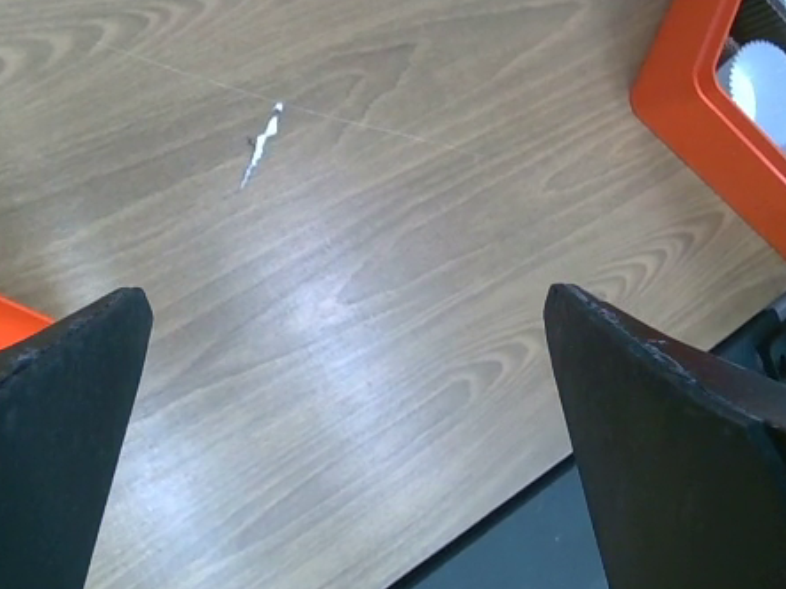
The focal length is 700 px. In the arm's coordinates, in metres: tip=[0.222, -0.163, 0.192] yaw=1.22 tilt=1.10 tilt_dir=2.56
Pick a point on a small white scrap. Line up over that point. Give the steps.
Small white scrap: pixel (272, 121)
Where the gripper would land: (183, 320)
Error right in the image ≈ 0.041 m
Error up in the image ≈ 0.098 m
Image right, in the arm's axes = (cos(yaw), sin(yaw)) = (cos(1.22), sin(1.22)) = (0.344, 0.939)
Image up, in the arm's axes = (-sin(yaw), cos(yaw)) = (-0.939, 0.344)
Move = error right × image right + error up × image up = 0.041 × (0.344, 0.939) + 0.098 × (-0.939, 0.344) = (-0.078, 0.072) m
New position = tip + move = (0.222, -0.163) + (-0.078, 0.072) = (0.144, -0.091) m
Length of the move = √((-0.078)² + 0.072²) = 0.106 m
Lined up already (within 0.02 m)? 0.106 ≥ 0.02, so no
